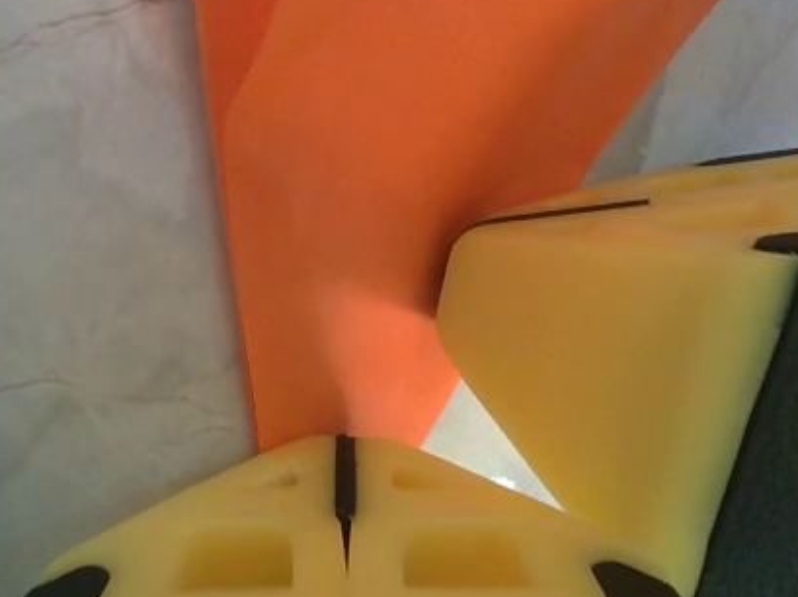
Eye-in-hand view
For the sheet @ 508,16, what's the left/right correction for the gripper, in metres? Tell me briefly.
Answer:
Compared with the fingertips, the sheet @ 508,16 sits off to the side by 0.018 m right.
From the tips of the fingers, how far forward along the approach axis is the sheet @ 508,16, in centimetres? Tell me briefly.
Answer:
Along the gripper's pointing direction, the sheet @ 508,16 lies ahead of the fingertips by 1.9 cm.
